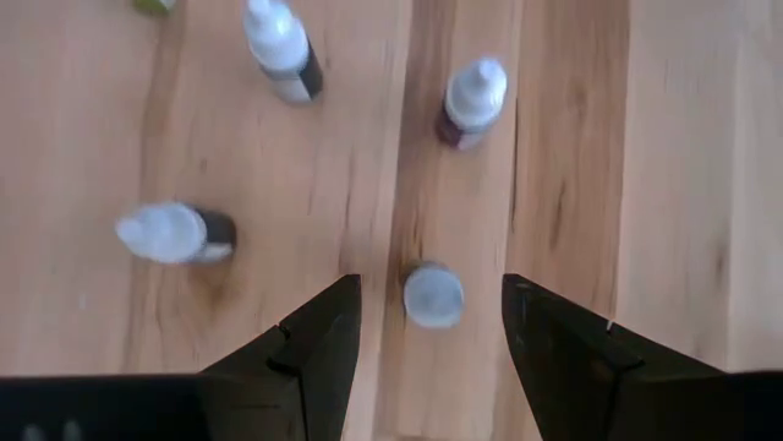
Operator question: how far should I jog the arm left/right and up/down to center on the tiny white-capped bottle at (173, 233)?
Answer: Left by 72 mm, then up by 14 mm.
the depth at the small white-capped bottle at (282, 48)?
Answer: 116 mm.
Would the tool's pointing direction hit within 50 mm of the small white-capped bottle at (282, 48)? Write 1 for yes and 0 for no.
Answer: 0
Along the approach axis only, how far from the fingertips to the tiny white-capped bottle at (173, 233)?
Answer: 5 mm.
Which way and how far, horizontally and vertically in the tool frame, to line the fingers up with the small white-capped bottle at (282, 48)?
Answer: Left by 44 mm, then up by 63 mm.
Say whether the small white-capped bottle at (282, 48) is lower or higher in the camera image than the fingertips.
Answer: Higher.
